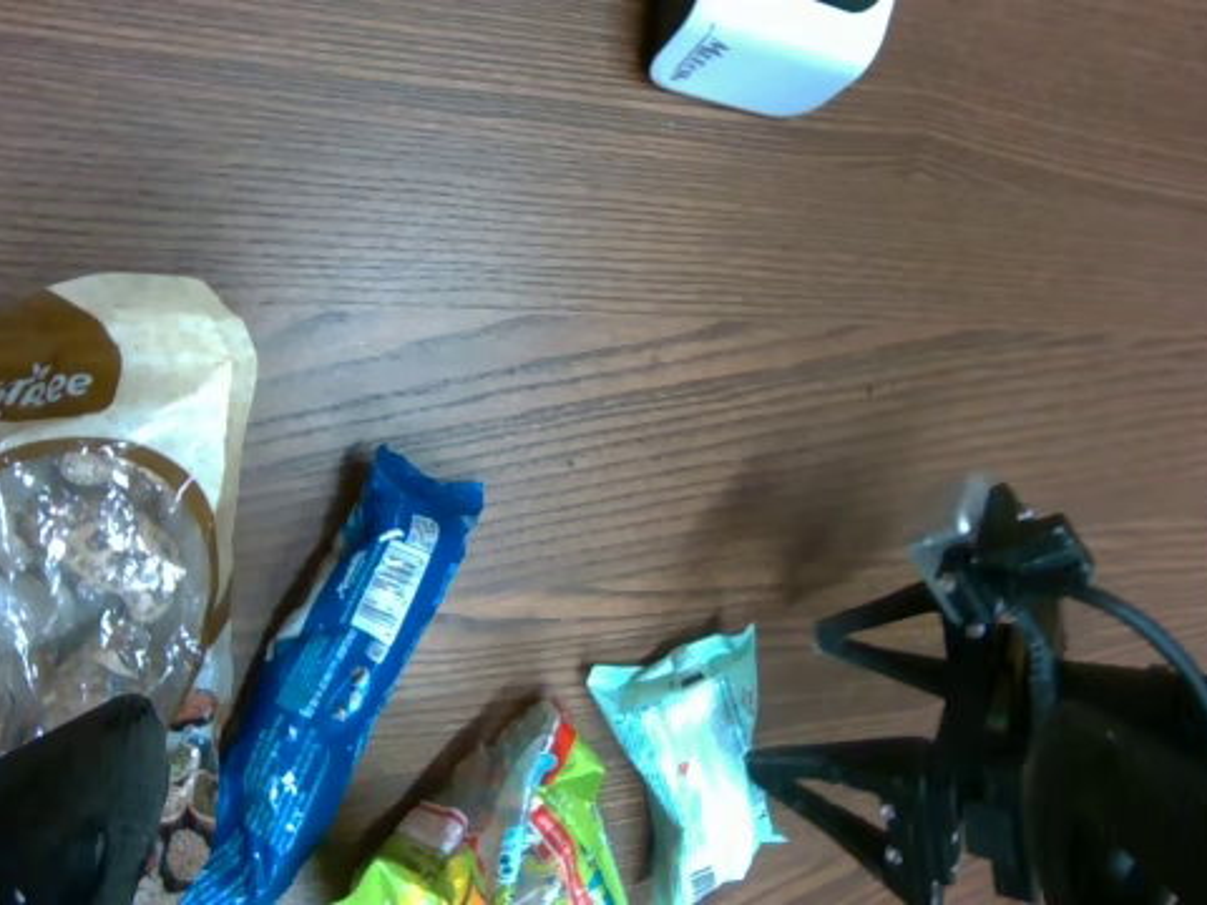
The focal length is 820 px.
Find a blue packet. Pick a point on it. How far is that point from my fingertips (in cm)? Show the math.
Where the fingertips would meet: at (576, 744), depth ~ 9.5 cm
Blue packet: at (338, 654), depth ~ 29.3 cm
Ahead = object depth - fingertip depth = 29.3 - 9.5 = 19.8 cm
Right of the fingertips ~ -8.8 cm
Down from the fingertips ~ 3.8 cm
Distance = sqrt(ahead**2 + right**2 + down**2) = sqrt(19.8**2 + (-8.8)**2 + 3.8**2) = 22.0 cm
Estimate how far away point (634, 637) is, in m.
0.38
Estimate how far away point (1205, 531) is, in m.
0.55
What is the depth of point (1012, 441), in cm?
47.1
